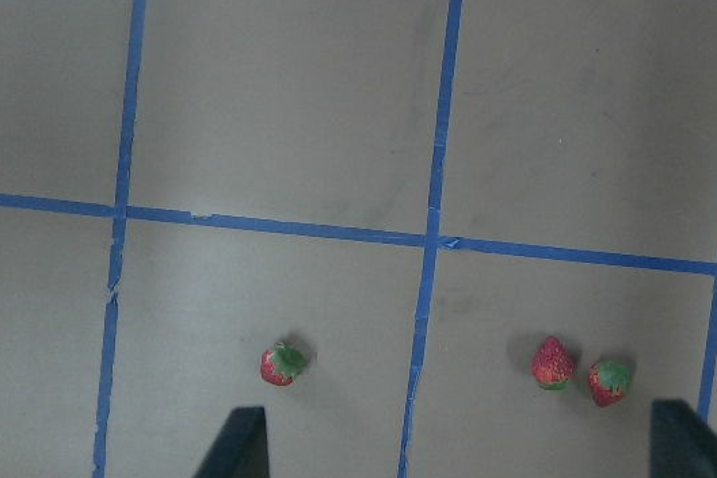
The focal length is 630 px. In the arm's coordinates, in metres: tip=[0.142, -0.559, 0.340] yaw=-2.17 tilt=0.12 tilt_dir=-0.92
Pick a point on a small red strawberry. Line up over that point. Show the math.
Small red strawberry: pixel (550, 364)
Going straight down, the gripper lands at: (411, 269)
Offset right in the picture ≈ 0.104 m
Offset up in the picture ≈ -0.073 m
Picture right, in the arm's axes = (cos(yaw), sin(yaw)) = (cos(-2.17), sin(-2.17)) = (-0.564, -0.826)
Picture up, in the arm's axes = (-sin(yaw), cos(yaw)) = (0.826, -0.564)
Move = offset right * picture right + offset up * picture up = 0.104 * (-0.564, -0.826) + (-0.073) * (0.826, -0.564) = (-0.119, -0.045) m
Target = tip + move = (0.142, -0.559) + (-0.119, -0.045) = (0.023, -0.604) m
Length of the move = sqrt((-0.119)^2 + (-0.045)^2) = 0.127 m
Lined up before moving (within 0.02 m)? 0.127 >= 0.02, so no
